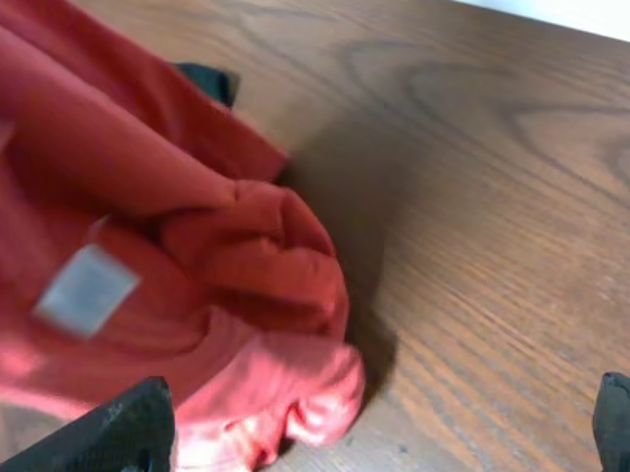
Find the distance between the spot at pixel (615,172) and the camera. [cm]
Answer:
34.3 centimetres
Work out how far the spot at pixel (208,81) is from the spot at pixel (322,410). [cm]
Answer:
38.8 centimetres
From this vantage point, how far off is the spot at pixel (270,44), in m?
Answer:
0.589 metres
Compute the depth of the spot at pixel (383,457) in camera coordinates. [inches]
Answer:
13.0 inches
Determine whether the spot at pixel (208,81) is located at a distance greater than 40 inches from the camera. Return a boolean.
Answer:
false
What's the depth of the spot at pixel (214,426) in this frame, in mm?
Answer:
354 millimetres
